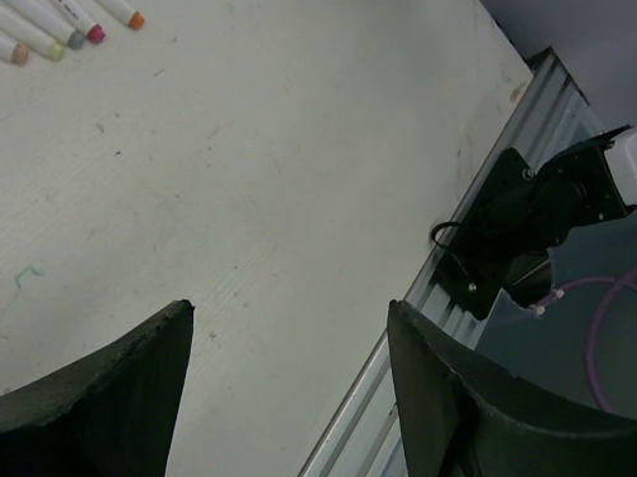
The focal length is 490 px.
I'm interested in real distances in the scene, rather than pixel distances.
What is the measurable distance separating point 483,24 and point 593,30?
0.144 meters

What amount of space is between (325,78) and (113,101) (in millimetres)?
187

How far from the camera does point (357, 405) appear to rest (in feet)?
1.298

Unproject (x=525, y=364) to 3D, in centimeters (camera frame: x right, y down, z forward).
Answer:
(21.2, 12.9, 50.5)

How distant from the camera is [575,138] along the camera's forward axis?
633 mm

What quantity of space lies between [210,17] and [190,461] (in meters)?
0.330

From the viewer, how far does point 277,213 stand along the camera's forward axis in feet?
1.281

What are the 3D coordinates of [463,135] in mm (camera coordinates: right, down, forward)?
(156, -111, 526)

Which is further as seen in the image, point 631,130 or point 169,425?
point 631,130

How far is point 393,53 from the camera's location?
0.492m

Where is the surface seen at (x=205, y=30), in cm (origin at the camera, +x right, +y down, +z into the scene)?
(-9.0, -16.5, 38.6)

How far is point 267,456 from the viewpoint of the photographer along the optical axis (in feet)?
1.153

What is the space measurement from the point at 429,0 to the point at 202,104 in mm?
314

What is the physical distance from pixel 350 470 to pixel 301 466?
43 mm

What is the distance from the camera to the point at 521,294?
1.696ft

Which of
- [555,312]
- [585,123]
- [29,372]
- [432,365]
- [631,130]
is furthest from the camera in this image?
[585,123]

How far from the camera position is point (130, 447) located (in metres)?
0.095

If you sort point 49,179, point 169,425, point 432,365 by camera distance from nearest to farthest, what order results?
point 432,365
point 169,425
point 49,179

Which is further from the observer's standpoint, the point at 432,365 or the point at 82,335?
the point at 82,335

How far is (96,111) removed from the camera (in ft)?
1.088

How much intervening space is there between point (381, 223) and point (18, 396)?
382mm

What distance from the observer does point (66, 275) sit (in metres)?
0.305
